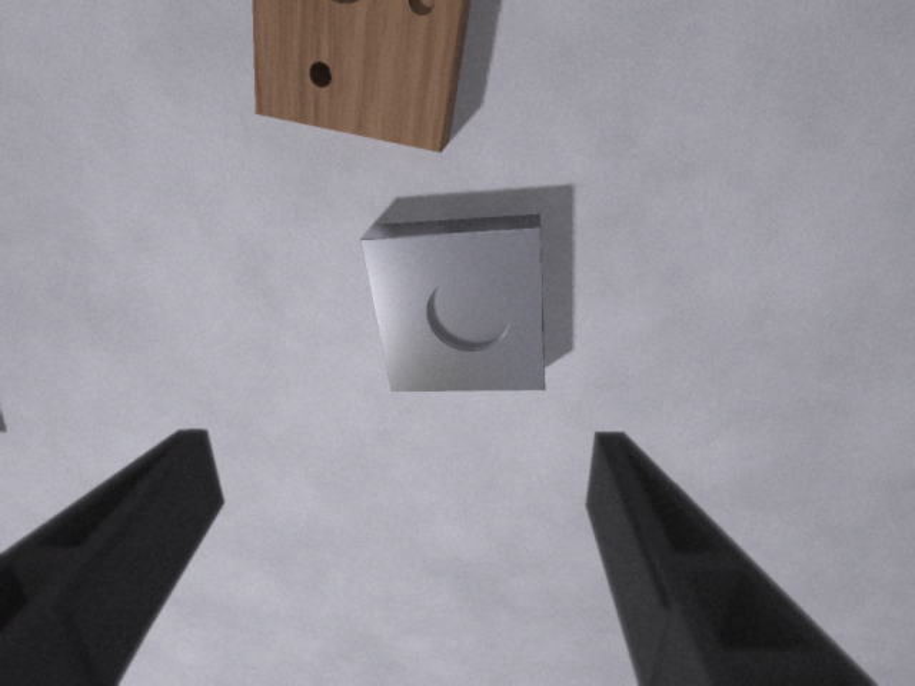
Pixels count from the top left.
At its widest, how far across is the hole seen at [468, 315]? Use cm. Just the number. 3
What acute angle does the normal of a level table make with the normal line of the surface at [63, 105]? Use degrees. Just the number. 0
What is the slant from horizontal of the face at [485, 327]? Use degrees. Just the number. 0
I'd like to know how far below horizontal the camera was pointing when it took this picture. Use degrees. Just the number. 59
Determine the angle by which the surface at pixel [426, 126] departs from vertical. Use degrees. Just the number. 90
